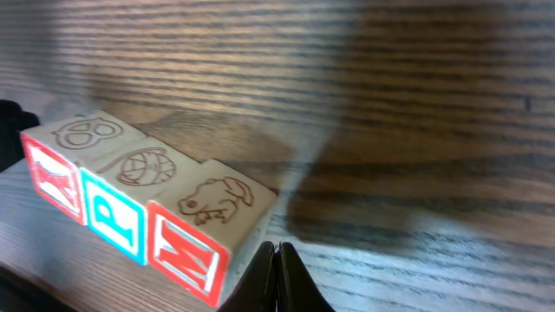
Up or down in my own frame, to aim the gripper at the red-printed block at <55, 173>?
up
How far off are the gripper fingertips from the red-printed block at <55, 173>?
~8.3 cm
